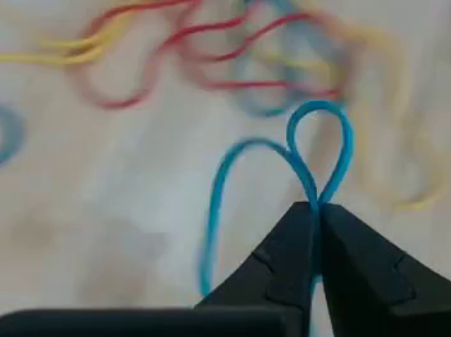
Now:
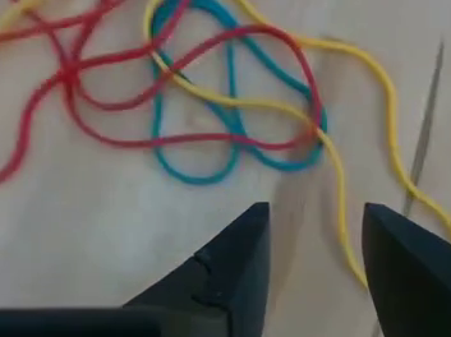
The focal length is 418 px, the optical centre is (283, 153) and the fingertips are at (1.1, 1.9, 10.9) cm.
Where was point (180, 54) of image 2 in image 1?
[256, 29]
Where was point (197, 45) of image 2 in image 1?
[267, 23]
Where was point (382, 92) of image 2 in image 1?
[390, 65]
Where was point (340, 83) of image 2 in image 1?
[360, 58]
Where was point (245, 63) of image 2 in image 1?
[298, 37]
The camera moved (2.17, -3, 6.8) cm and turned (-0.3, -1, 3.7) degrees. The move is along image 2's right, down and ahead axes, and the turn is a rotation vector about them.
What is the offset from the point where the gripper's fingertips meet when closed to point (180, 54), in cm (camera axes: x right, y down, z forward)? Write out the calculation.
Match in image 1: (256, 29)
Lens distortion: small
Corrected for the turn = (256, 29) rotated by (0.3, 1, -3.7) degrees = (255, 29)
Parallax in x = 255 − 180 = 75 px
Pixels from centre = 255 − 283 = -28 px
Depth = (focal length × move right − pixels from centre × move ahead) ÷ parallax = (418 × 2.17 − (-28) × 6.8) ÷ 75 = (907.06 − (-190.4)) ÷ 75 = 1097.46 ÷ 75 = 14.6 cm
Right of the camera = (x − centre x) × depth ÷ focal length = (180 − 283) × 14.6 ÷ 418 = -3.6 cm
Down from the camera = (y − centre y) × depth ÷ focal length = (54 − 153) × 14.6 ÷ 418 = -3.5 cm
Offset = (right, down, depth) − fingertips = (-3.6, -3.5, 14.6) − (1.1, 1.9, 10.9) = (-4.7, -5.4, 3.7) cm
Between the fingers? no
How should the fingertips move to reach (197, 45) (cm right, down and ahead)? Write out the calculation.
Match in image 1: (267, 23)
Lens distortion: small
Corrected for the turn = (267, 23) rotated by (0.3, 1, -3.7) degrees = (266, 22)
Parallax in x = 266 − 197 = 69 px
Pixels from centre = 266 − 283 = -17 px
Depth = (focal length × move right − pixels from centre × move ahead) ÷ parallax = (418 × 2.17 − (-17) × 6.8) ÷ 69 = (907.06 − (-115.6)) ÷ 69 = 1022.66 ÷ 69 = 14.8 cm
Right of the camera = (x − centre x) × depth ÷ focal length = (197 − 283) × 14.8 ÷ 418 = -3.0 cm
Down from the camera = (y − centre y) × depth ÷ focal length = (45 − 153) × 14.8 ÷ 418 = -3.8 cm
Offset = (right, down, depth) − fingertips = (-3.0, -3.8, 14.8) − (1.1, 1.9, 10.9) = (-4.1, -5.7, 3.9) cm
Between the fingers? no
